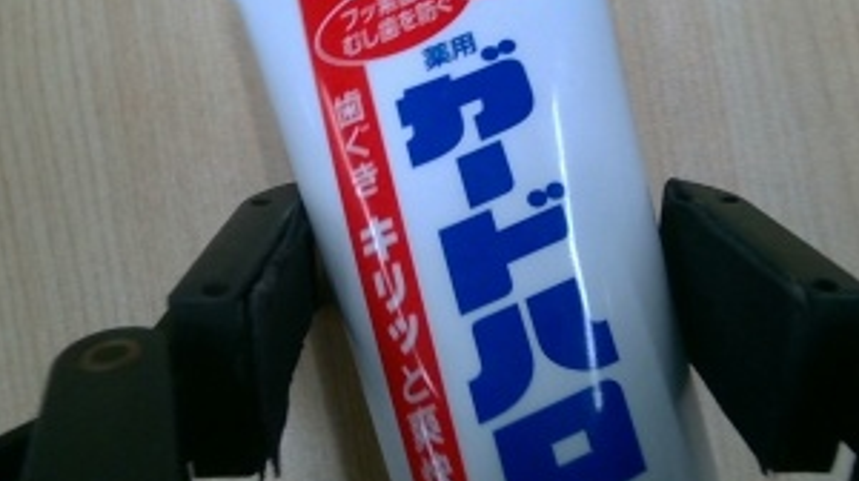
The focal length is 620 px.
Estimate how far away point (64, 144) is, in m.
0.111
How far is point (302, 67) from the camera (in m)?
0.078
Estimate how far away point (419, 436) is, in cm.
7.6
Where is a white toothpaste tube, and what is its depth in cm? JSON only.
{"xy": [433, 38], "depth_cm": 7.6}
